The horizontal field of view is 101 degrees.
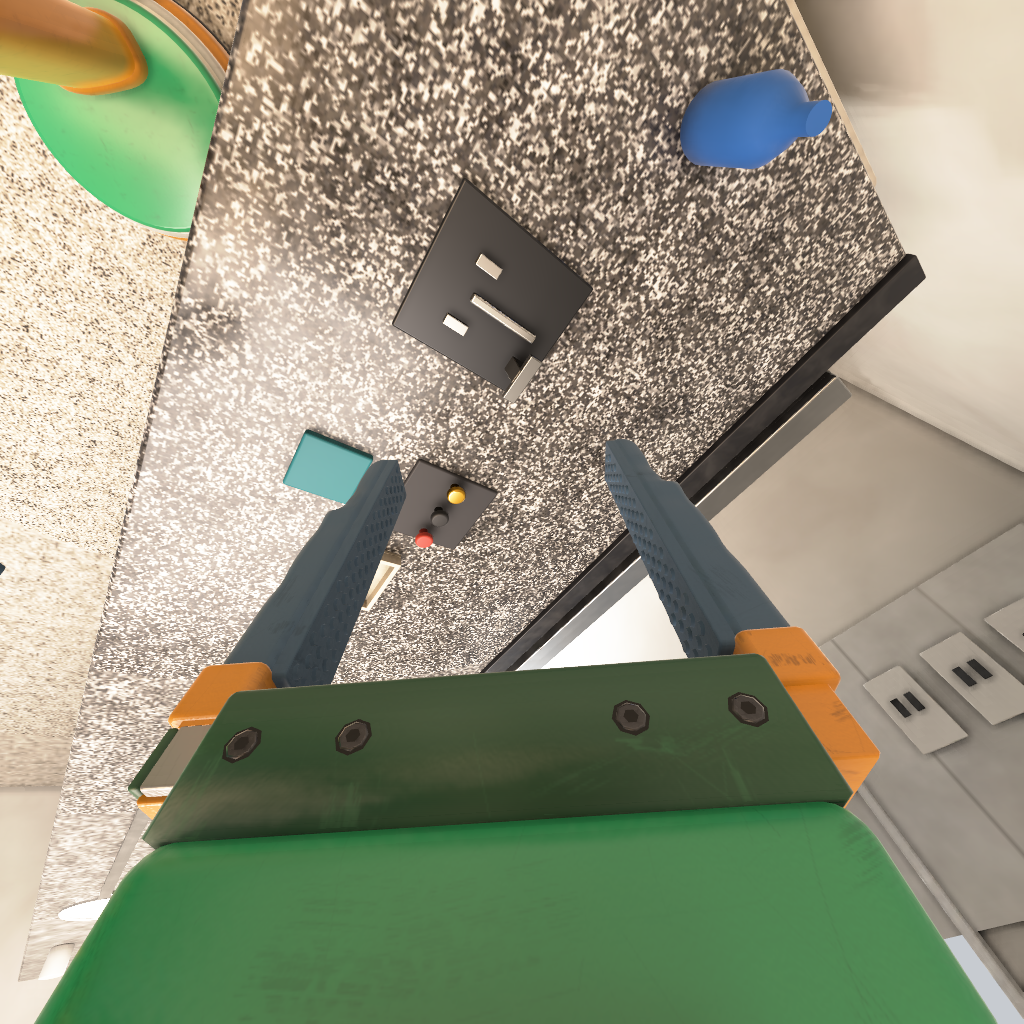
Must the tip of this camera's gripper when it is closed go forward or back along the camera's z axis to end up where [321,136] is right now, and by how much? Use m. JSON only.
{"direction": "forward", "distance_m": 0.198}

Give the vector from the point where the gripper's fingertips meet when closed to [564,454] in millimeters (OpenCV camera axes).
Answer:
(85, -72, 483)

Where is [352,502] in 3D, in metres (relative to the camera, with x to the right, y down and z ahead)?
(-0.051, -0.003, 0.134)

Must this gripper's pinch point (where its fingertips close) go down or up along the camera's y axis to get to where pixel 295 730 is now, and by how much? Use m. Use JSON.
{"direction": "down", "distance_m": 0.047}

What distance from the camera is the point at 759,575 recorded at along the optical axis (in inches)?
68.26

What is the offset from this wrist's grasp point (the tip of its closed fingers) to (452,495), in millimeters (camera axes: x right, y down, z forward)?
(-84, -7, 445)

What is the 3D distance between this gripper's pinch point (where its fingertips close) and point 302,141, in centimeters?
40.7

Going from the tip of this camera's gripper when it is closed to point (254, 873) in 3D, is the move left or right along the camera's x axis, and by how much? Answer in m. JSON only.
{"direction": "left", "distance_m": 0.023}

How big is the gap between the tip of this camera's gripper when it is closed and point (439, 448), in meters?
0.45

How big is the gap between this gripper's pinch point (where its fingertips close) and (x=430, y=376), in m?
0.40

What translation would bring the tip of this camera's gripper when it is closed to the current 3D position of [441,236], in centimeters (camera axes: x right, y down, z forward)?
(-6.8, -26.4, 25.8)

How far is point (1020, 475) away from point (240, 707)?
194.4cm

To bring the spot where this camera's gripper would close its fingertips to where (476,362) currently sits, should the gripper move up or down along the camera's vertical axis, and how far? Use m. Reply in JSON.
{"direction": "up", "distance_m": 0.168}

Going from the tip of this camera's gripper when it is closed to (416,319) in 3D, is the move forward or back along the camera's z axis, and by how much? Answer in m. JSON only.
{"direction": "forward", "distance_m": 0.304}

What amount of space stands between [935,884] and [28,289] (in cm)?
283.5

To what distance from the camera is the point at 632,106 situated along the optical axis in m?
0.40

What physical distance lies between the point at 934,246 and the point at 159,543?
51.04 inches

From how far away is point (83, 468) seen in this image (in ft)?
4.61

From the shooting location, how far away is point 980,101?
0.45 meters

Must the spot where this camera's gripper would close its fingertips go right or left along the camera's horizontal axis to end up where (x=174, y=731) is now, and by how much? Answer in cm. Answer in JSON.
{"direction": "left", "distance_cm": 5.2}
